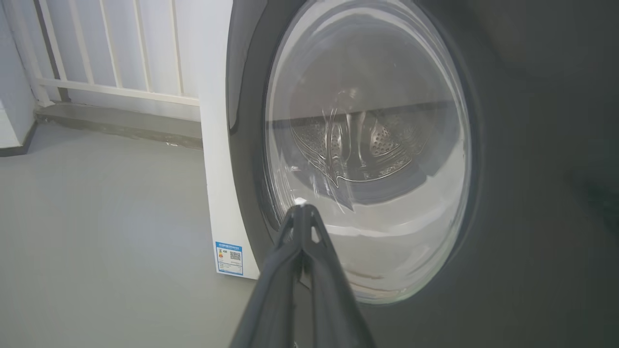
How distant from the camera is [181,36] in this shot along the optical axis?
101.8 centimetres

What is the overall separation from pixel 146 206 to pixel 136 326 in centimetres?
42.4

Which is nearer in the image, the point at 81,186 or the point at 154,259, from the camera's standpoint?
the point at 154,259

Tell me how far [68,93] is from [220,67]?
147.3 cm

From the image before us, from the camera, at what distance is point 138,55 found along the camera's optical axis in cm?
107.2

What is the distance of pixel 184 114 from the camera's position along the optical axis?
1245mm

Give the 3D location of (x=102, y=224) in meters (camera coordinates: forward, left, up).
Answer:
(0.707, 0.626, -0.174)

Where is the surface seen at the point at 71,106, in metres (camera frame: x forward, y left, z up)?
(1.236, 1.276, 0.331)

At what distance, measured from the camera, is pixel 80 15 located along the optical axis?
100.5 centimetres

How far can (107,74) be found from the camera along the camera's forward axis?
112.6 centimetres

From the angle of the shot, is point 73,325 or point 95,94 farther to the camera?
point 95,94

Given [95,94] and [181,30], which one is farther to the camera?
[95,94]

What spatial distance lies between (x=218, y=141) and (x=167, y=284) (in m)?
0.405

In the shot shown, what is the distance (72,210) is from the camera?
0.737 meters

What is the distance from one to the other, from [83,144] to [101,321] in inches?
39.36

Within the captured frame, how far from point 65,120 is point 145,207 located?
86.4 cm

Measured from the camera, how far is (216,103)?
404 millimetres

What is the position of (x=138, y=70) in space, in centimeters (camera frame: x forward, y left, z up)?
(110.5, 80.1, 45.8)

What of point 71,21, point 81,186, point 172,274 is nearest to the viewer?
point 172,274

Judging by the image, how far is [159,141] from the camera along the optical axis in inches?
47.48

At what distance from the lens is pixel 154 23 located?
1002mm

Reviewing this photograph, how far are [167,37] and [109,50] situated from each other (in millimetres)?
313

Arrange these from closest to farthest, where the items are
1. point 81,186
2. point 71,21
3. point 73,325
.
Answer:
point 73,325 → point 81,186 → point 71,21
